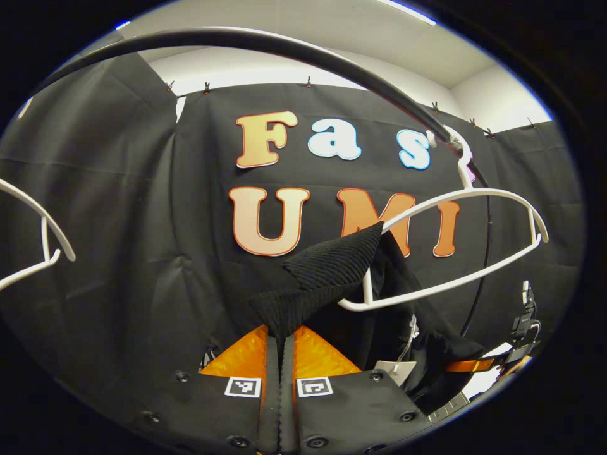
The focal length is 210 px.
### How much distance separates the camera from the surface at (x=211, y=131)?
Looks like 82.0 centimetres.

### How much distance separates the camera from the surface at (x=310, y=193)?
Looks like 86.7 centimetres.

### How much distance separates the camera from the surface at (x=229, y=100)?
Looks like 86.4 centimetres.

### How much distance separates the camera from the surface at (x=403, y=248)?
Looks like 90.5 centimetres.

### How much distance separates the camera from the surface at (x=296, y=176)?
Looks like 86.8 centimetres.

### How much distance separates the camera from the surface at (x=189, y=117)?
Looks like 82.6 centimetres.

